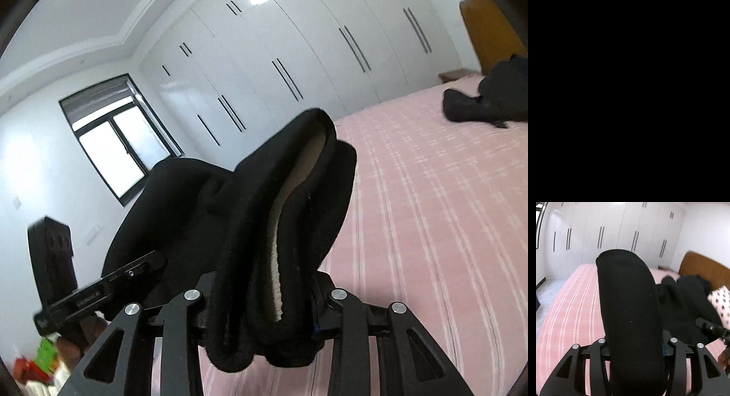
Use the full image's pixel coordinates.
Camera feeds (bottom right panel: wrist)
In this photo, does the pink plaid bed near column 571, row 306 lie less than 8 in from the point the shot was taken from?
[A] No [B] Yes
A
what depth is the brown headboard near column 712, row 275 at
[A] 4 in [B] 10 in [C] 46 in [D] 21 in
C
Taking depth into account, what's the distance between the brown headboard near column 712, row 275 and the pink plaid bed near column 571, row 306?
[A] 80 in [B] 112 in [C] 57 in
A
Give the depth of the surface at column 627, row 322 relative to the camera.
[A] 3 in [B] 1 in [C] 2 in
A
